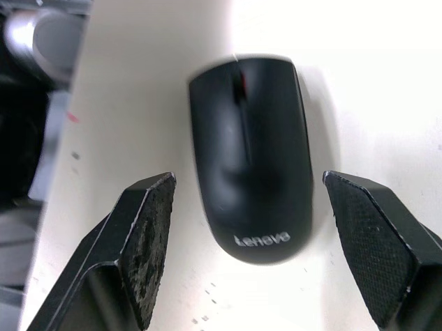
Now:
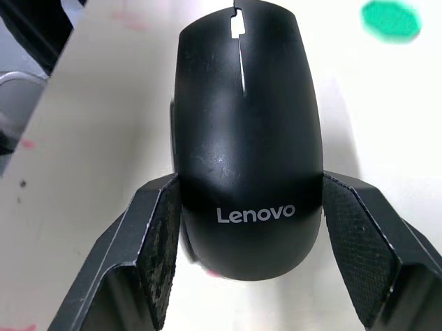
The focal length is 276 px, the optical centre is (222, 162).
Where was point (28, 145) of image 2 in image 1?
[75, 120]
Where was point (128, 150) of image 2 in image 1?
[162, 126]
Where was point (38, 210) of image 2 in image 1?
[92, 181]
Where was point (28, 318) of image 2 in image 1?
hidden
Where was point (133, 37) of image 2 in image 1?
out of view
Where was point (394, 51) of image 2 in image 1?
out of view
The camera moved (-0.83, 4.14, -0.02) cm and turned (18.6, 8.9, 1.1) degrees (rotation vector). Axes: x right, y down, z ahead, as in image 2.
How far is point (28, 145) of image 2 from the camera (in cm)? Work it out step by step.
Same point in image 1: (75, 120)
Lens distortion: small
Without the rotation = (75, 120) rotated by (-18.6, -8.9, -1.1) degrees = (13, 215)
Disparity in y = 215 − 145 = 70 px
Pixels from centre = 215 − 162 = 53 px
Depth = (focal length × move down − pixels from centre × move ahead) ÷ disparity = (276 × 4.14 − 53 × (-0.02)) ÷ 70 = (1142.64 − (-1.06)) ÷ 70 = 1143.7 ÷ 70 = 16.3 cm
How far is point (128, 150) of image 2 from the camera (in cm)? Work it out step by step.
Same point in image 1: (162, 126)
Lens distortion: small
Without the rotation = (162, 126) rotated by (-18.6, -8.9, -1.1) degrees = (114, 219)
Disparity in y = 219 − 150 = 69 px
Pixels from centre = 219 − 162 = 57 px
Depth = (focal length × move down − pixels from centre × move ahead) ÷ disparity = (276 × 4.14 − 57 × (-0.02)) ÷ 69 = (1142.64 − (-1.14)) ÷ 69 = 1143.78 ÷ 69 = 16.6 cm
